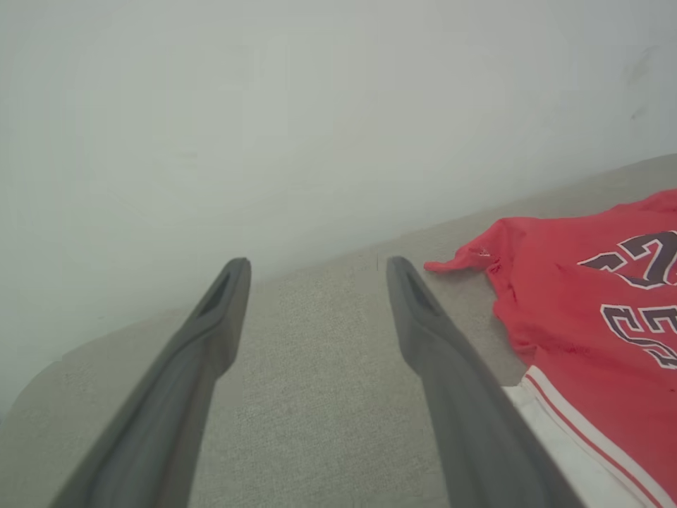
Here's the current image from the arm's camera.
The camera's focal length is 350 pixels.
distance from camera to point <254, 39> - 46.9 centimeters
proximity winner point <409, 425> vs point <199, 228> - point <409, 425>
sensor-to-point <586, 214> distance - 45.4 centimeters
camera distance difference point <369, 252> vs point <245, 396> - 17.6 centimeters
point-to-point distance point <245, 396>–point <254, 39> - 46.1 centimeters
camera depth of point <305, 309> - 41.0 centimeters
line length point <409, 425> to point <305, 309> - 18.2 centimeters
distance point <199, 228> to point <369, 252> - 29.9 centimeters
